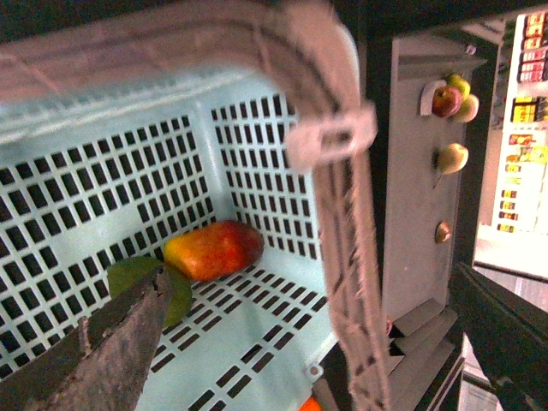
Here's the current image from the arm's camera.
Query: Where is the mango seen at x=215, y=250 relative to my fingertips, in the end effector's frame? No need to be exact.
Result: Left by 7 centimeters / down by 16 centimeters / forward by 22 centimeters
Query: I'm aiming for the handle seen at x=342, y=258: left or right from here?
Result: Right
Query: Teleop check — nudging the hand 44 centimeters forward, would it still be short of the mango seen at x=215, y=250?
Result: No
